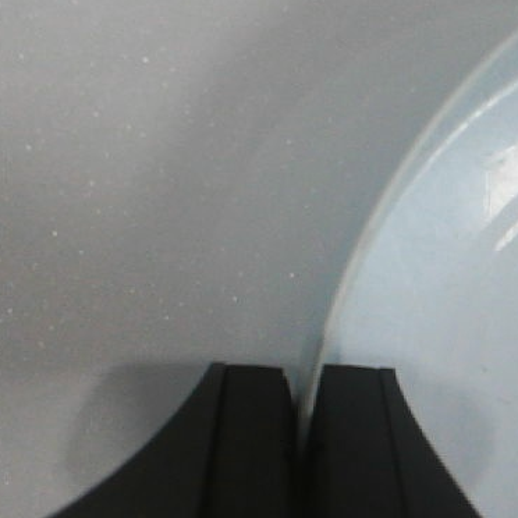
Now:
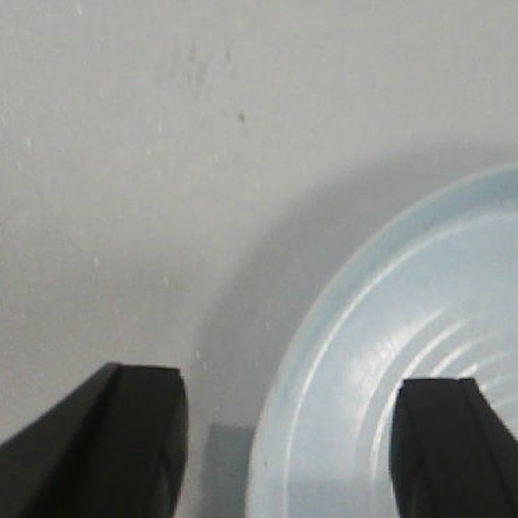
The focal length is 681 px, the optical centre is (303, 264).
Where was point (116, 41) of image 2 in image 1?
out of view
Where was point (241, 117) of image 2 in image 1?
out of view
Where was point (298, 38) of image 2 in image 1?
out of view
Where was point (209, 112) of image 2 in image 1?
out of view
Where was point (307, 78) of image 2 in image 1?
out of view
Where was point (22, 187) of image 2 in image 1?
out of view
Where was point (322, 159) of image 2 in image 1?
out of view
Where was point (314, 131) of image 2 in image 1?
out of view
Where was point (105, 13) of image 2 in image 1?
out of view
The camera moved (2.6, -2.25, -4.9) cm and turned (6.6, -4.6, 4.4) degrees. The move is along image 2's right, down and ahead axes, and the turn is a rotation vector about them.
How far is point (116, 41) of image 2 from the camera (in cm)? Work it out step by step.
Match in image 1: out of view, so can't triangulate
Depth: about 17.5 cm
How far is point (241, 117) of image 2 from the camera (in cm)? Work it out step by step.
Match in image 1: out of view, so can't triangulate
Depth: about 18.5 cm
